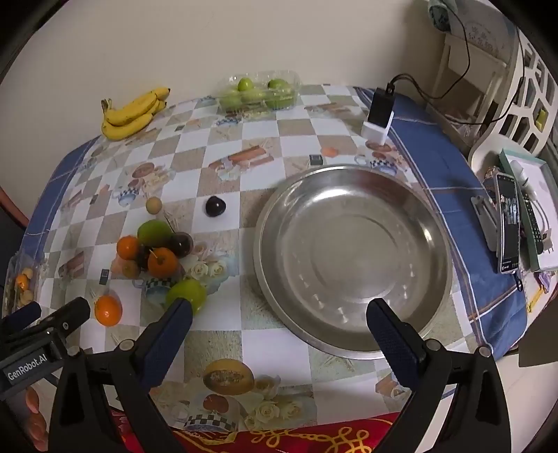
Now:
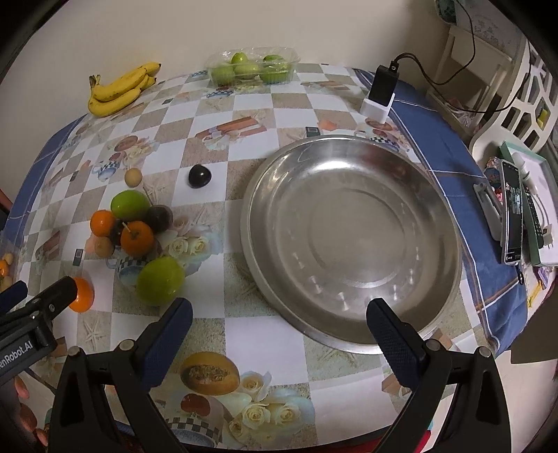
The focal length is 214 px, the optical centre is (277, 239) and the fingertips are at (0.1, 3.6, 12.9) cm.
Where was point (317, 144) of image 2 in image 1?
[319, 175]
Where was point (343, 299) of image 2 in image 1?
[342, 313]
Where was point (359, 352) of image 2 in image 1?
[356, 358]
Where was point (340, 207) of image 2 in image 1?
[341, 232]
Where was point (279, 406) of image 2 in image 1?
[287, 403]
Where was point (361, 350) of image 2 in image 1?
[358, 356]
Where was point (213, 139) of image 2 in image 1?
[225, 169]
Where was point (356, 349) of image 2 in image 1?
[353, 355]
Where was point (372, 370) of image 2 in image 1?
[367, 374]
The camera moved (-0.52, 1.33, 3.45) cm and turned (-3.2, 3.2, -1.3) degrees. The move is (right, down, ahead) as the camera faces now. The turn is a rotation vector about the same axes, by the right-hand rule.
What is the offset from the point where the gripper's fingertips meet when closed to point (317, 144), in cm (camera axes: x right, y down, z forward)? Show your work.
In image 1: (319, 175)
Lens distortion: too large to triangulate
Depth by eye ≈ 23.1 cm
Right of the camera ≈ 4.7 cm
Down from the camera ≈ -11.2 cm
Offset = (right, down, depth) − fingertips = (4.7, -11.2, 23.1) − (0.1, 3.6, 12.9) = (4.6, -14.8, 10.2) cm
Between the fingers? no
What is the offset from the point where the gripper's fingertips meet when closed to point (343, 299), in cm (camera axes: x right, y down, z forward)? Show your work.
In image 1: (342, 313)
Lens distortion: small
Corrected for the turn = (342, 313) rotated by (3.2, -3.2, 1.3) degrees = (327, 300)
Parallax in x = 327 − 343 = -16 px
Pixels from centre = 327 − 277 = 50 px
Depth = (focal length × move right − pixels from centre × move ahead) / parallax = (214 × (-0.52) − 50 × 3.45) / (-16) = (-111.28 − 172.5) / (-16) = -283.78 / (-16) = 17.7 cm
Right of the camera ≈ 5.8 cm
Down from the camera ≈ 5.2 cm
Offset = (right, down, depth) − fingertips = (5.8, 5.2, 17.7) − (0.1, 3.6, 12.9) = (5.7, 1.6, 4.8) cm
Between the fingers? no
